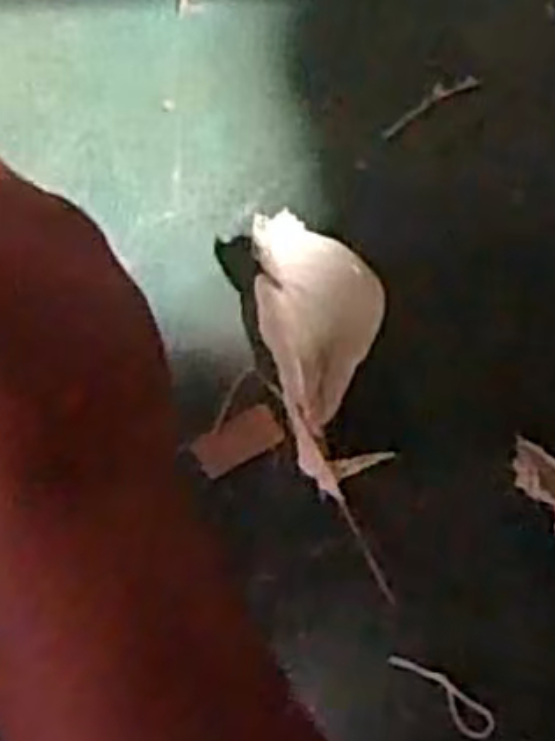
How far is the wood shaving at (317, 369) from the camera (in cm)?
46.5
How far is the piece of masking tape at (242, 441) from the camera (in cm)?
48.1
